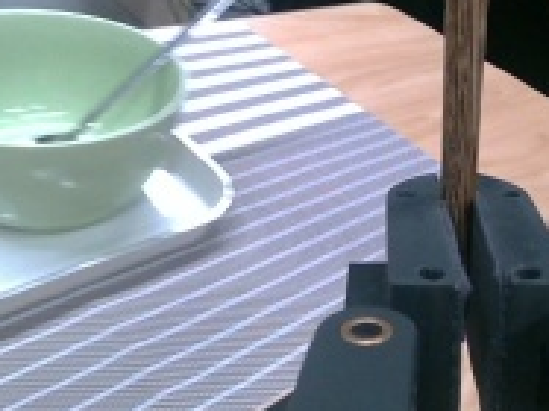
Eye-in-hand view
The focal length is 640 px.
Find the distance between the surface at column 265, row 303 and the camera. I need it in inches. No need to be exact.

11 in

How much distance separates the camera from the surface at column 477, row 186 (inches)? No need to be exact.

4 in

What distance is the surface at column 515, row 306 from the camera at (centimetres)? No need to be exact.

7 cm

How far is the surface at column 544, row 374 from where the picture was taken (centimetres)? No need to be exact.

7 cm

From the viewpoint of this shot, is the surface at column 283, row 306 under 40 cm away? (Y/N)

Y

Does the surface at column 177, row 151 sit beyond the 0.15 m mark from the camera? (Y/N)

Y

